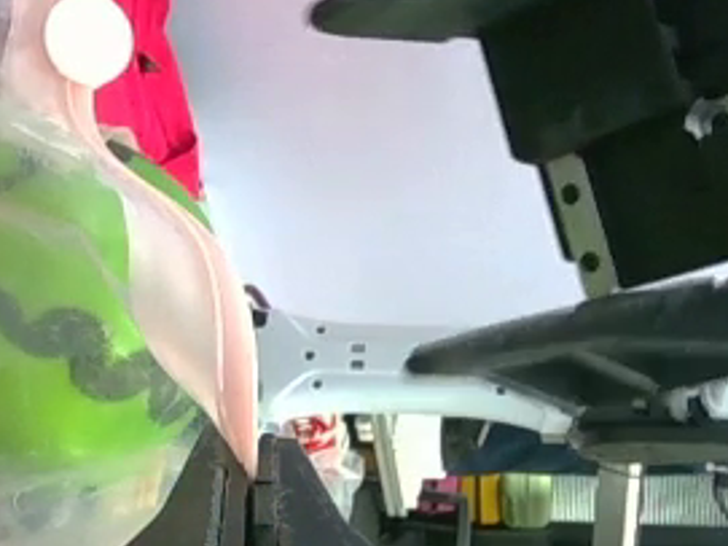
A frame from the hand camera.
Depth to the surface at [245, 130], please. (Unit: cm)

93.7 cm

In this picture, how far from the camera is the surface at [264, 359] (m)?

0.636 m

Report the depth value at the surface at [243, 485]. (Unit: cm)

11.6 cm

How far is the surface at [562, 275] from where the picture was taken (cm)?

97.5 cm

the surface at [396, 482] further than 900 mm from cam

yep

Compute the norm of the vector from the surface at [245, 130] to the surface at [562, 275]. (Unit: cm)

31.4 cm

